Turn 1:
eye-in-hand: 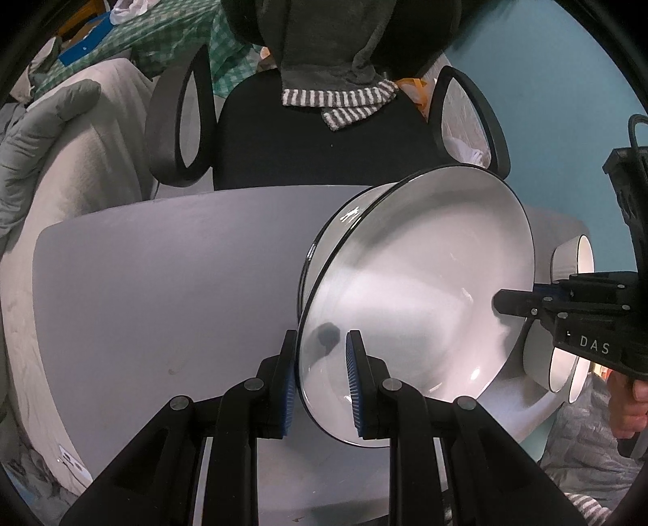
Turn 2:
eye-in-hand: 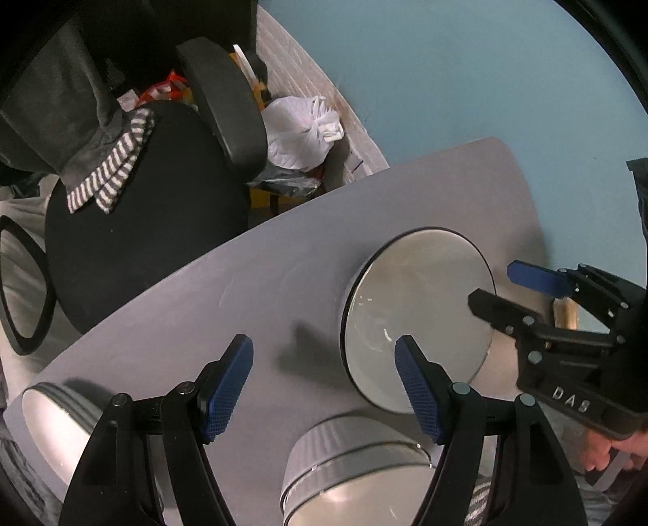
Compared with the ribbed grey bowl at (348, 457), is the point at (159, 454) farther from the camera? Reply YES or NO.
YES
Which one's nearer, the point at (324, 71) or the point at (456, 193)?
The point at (456, 193) is closer.
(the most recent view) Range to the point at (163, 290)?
Around 151 mm.
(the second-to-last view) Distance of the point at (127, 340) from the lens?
It's roughly 158 mm from the lens.
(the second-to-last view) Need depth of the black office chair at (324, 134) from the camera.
It's roughly 435 mm from the lens.
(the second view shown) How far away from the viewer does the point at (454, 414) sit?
Roughly 63 mm.
